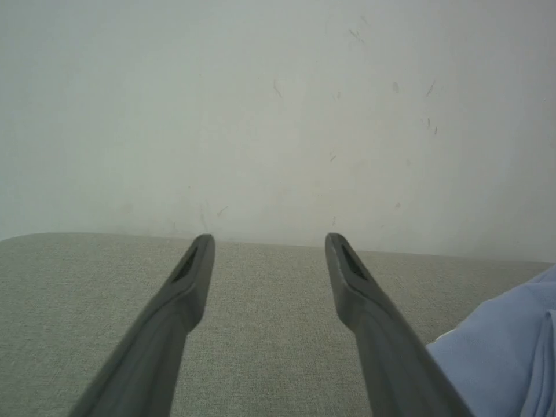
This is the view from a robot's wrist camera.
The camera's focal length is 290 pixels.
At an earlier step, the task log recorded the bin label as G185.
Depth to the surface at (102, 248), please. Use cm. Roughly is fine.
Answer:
40 cm
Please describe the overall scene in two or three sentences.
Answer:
Two dark gripper fingers extend upward from the bottom of the view in front of a textured, greyish-beige surface. A pale, marked wall fills the upper part of the image. Some light blue fabric is partly visible at the lower right.
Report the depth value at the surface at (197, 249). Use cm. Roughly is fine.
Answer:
9 cm
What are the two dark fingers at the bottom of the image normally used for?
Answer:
They are normally used for grasping and holding objects.
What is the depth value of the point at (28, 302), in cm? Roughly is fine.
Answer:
29 cm
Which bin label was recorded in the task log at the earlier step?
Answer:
The recorded bin label was G185.
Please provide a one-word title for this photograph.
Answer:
Gripper
